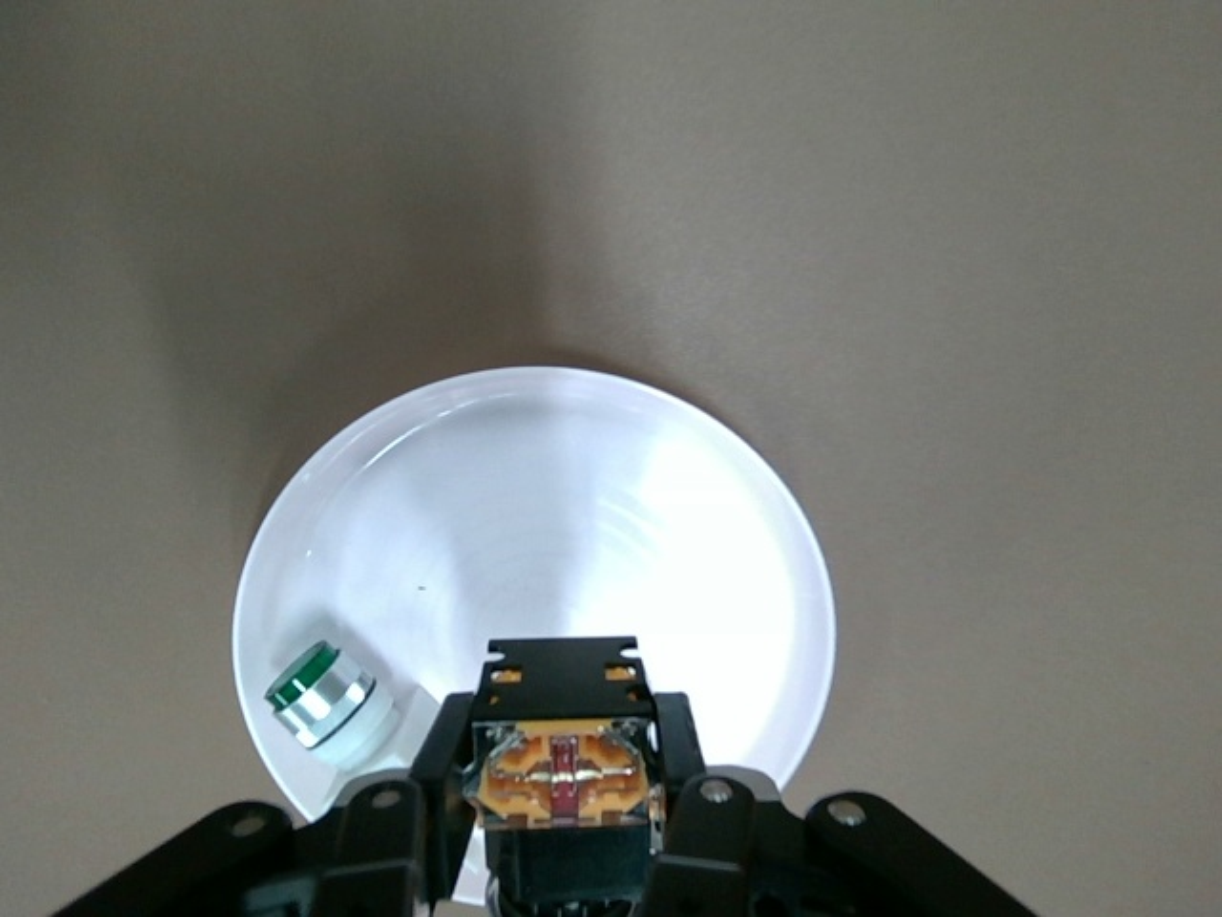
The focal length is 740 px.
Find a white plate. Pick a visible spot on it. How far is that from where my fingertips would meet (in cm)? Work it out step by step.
Where the fingertips would meet: pixel (567, 730), depth ≈ 16.4 cm
White plate: pixel (531, 501), depth ≈ 22.7 cm
Ahead = object depth − fingertip depth = 22.7 − 16.4 = 6.3 cm
Right of the fingertips ≈ -1.5 cm
Down from the fingertips ≈ -4.8 cm
Straight-line distance = √(ahead² + right² + down²) = √(6.3² + (-1.5)² + (-4.8)²) = 8.1 cm
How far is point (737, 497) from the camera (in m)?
0.23
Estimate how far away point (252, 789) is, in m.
0.25
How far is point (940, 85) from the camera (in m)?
0.21
